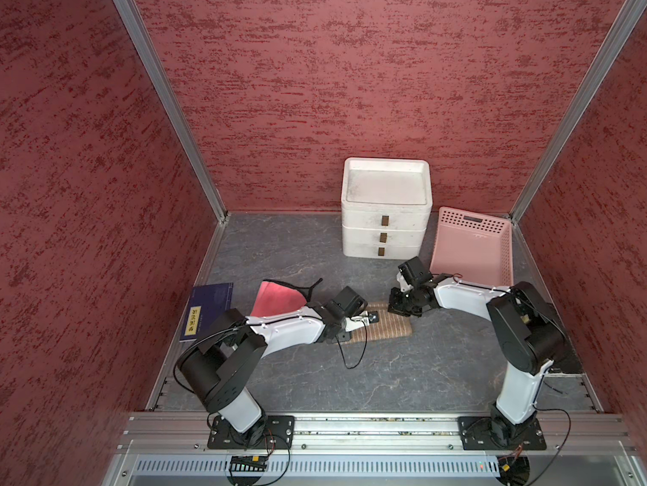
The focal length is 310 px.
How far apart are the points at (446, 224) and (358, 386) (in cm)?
66.4
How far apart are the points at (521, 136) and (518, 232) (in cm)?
40.7
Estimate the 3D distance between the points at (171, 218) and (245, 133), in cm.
35.2
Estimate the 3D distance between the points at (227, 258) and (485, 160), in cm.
97.4
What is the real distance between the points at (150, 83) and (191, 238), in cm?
47.6
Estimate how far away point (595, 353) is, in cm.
86.3
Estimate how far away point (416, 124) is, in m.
0.974
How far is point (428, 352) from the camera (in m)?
0.888
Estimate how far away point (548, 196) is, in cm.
107.5
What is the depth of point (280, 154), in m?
1.063
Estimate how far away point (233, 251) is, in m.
1.119
